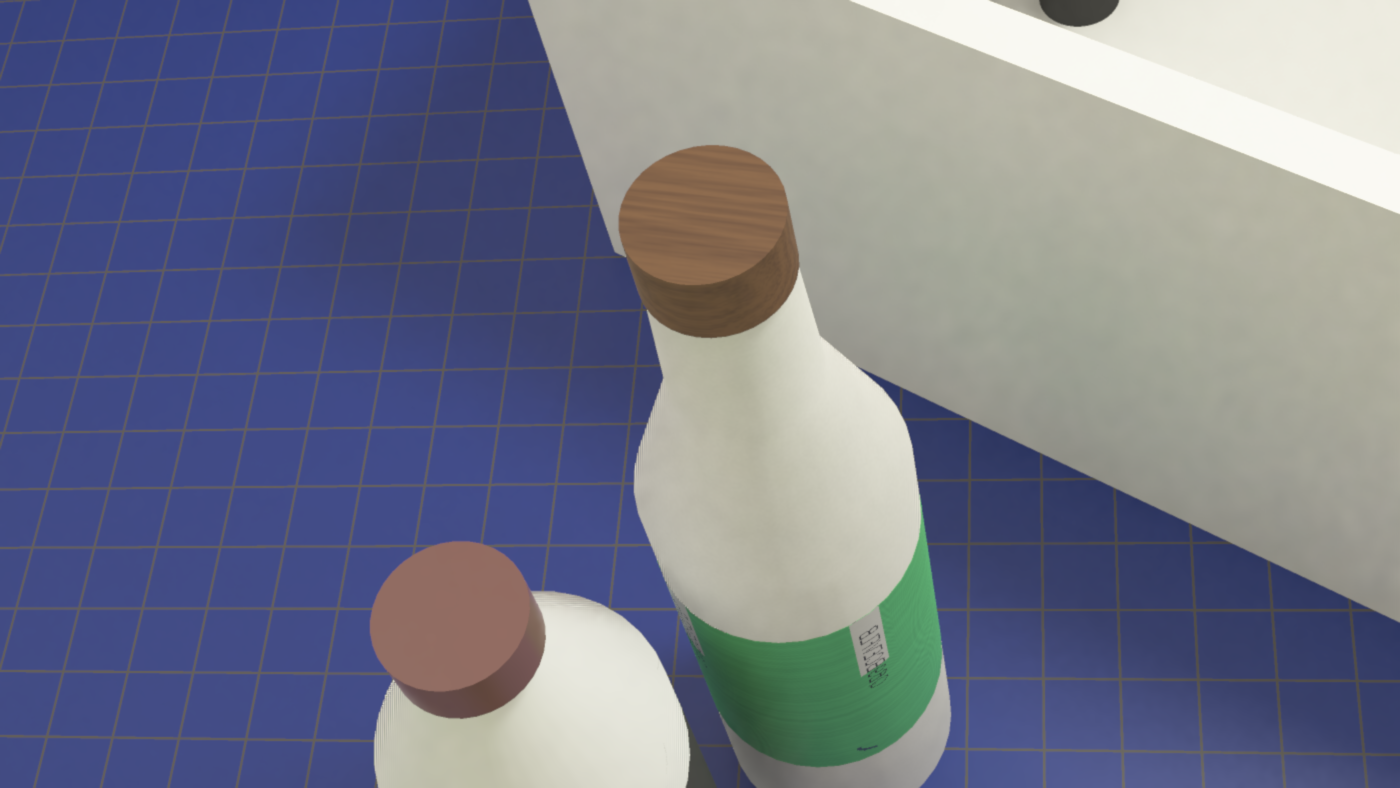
the bottle at (779, 493) distance from lens (centimeters): 40
the point at (850, 229) distance from lens (centimeters): 54
the point at (1287, 544) rearward offset from the point at (1362, 407) (centimeters): 7
extra depth of the point at (333, 662) over the point at (906, 107) (centimeters): 11
range to the point at (278, 712) (centimeters): 58
camera range to the point at (843, 234) (centimeters): 55
the bottle at (779, 493) → the point at (1287, 544) length (centimeters): 20
